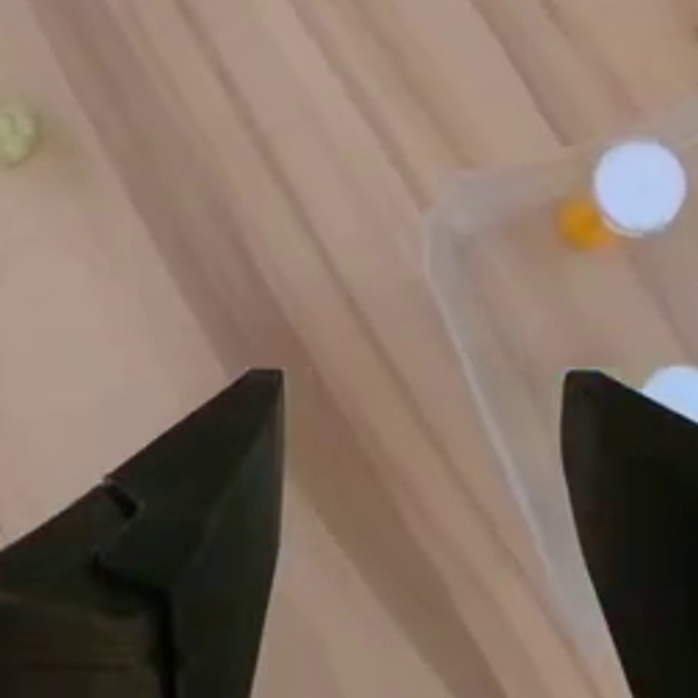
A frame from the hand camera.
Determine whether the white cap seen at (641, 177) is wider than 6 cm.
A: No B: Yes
A
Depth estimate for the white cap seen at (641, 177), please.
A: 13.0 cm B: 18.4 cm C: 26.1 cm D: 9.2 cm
C
